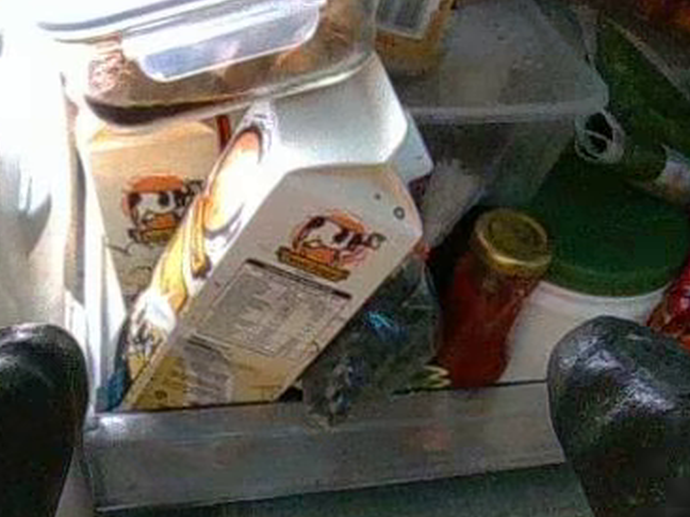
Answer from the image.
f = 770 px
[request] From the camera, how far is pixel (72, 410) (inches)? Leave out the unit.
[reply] 3.8
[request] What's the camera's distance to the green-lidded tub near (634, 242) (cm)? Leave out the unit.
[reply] 39.7
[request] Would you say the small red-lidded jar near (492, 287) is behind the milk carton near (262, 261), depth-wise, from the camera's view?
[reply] yes
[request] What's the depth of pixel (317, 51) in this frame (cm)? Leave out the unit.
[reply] 29.8
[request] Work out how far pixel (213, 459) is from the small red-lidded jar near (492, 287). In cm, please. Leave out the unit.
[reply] 17.0
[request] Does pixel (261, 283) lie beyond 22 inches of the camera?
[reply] no
